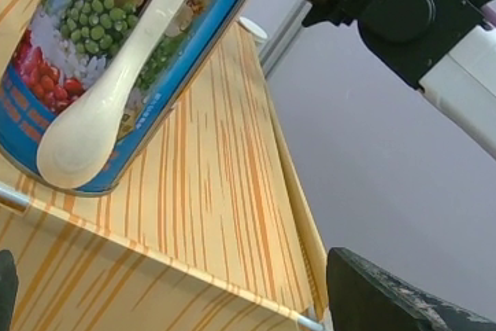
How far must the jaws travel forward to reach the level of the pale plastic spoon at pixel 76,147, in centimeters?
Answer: 5.2
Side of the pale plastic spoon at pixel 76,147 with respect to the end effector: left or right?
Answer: left
